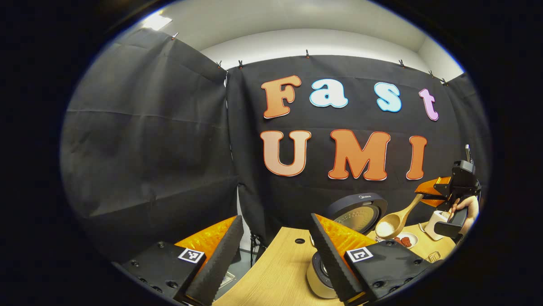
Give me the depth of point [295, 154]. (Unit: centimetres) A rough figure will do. The depth is 82 cm.
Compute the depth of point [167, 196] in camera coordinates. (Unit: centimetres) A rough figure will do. 48 cm from the camera.
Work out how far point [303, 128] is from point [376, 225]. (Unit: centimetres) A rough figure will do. 67 cm or so.
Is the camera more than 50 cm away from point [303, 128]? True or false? true
